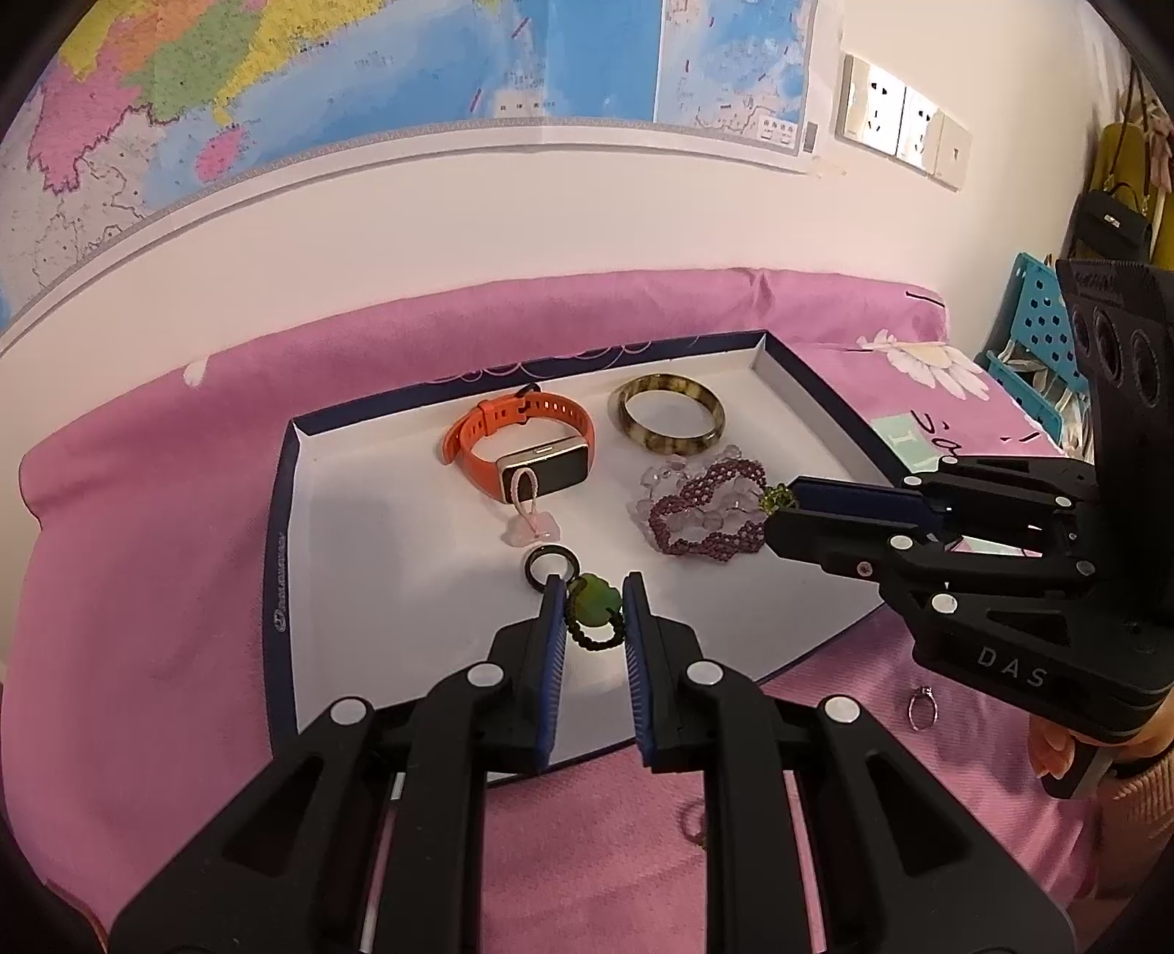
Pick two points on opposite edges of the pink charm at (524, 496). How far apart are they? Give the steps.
True span ≈ 3.3 cm
Edges: (520, 468), (533, 543)
Span in pixels = √((533 - 520)² + (543 - 468)²) = 76 px
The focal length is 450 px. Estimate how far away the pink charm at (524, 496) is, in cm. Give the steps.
Depth = focal length · true span / span in pixels = 450 · 3.3 / 76 = 19.5 cm
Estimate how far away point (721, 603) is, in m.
0.18
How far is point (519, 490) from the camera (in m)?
0.20
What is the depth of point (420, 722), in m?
0.06
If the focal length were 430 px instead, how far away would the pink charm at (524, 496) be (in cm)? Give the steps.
Depth = focal length · true span / span in pixels = 430 · 3.3 / 76 = 18.7 cm
